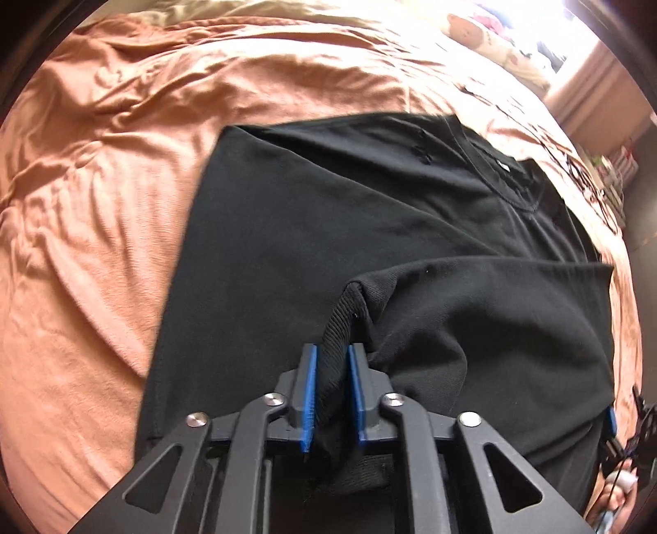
Q1. Give a pixel on the collar, and its distance along the optical axis in millimeters.
A1. <505, 180>, 234 millimeters

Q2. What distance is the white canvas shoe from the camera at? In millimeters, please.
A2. The camera can't see the white canvas shoe from here.

